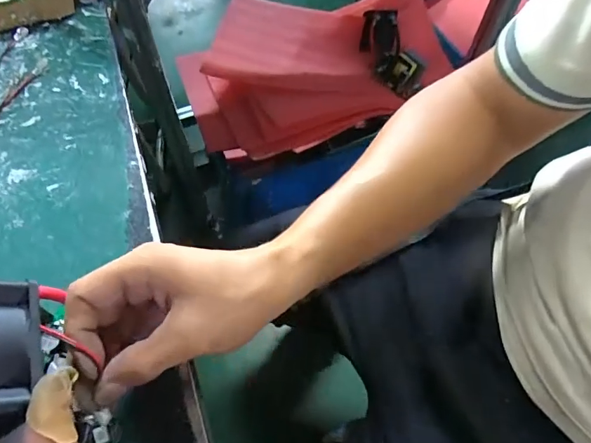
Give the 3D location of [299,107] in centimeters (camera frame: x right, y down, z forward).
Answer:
(0.3, -25.1, 95.0)

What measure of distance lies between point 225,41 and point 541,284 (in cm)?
90.2

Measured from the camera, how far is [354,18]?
3.573 feet

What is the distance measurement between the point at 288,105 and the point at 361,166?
676mm

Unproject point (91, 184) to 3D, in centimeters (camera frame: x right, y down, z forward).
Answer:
(-17.5, -3.2, 35.0)

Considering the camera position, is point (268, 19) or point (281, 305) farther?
point (268, 19)

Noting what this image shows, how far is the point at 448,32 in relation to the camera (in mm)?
1411

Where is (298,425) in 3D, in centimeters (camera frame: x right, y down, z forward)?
(0.0, 20.8, 44.8)

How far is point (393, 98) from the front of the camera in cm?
95.3

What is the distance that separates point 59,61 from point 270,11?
78.8cm

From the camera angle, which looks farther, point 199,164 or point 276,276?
point 199,164

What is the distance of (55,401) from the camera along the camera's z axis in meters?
0.164

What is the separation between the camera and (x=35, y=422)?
0.516ft

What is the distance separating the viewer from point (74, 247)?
1.079ft

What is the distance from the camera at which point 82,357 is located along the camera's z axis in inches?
8.19

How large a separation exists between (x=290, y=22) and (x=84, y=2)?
706 millimetres

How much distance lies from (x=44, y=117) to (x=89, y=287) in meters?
0.257

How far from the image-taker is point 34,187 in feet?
1.121

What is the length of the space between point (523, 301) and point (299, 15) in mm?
952

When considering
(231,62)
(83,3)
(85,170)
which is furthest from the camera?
(231,62)

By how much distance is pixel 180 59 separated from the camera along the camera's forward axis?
108.5cm

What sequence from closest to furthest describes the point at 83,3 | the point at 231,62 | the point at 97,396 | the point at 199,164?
the point at 97,396 < the point at 83,3 < the point at 231,62 < the point at 199,164

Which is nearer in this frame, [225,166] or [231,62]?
[231,62]
